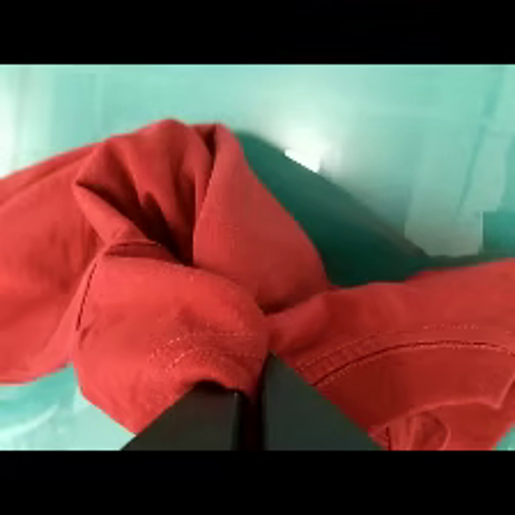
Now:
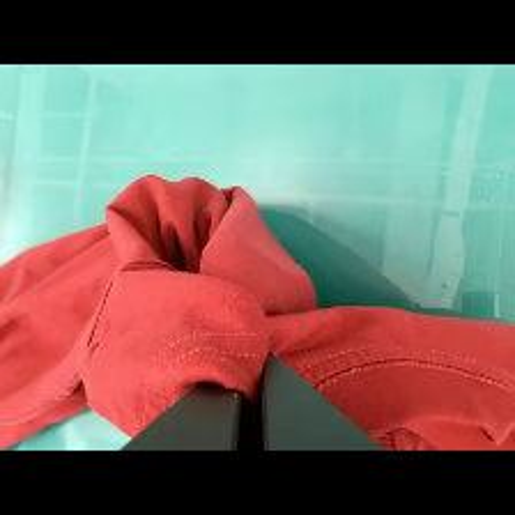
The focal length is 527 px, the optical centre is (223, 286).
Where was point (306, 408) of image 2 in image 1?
on the gripper
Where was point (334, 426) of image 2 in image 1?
on the gripper
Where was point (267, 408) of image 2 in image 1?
on the gripper
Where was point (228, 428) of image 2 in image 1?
on the gripper
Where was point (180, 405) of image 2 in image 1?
on the gripper
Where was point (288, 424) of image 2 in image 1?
on the gripper
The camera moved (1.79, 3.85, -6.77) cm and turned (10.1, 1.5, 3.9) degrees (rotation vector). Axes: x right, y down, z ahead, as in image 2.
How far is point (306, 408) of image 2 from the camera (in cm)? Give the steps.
In image 1: it moves with the camera, so can't triangulate
Depth ≈ 12.0 cm
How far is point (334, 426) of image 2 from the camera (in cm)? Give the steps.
In image 1: it moves with the camera, so can't triangulate
Depth ≈ 11.1 cm
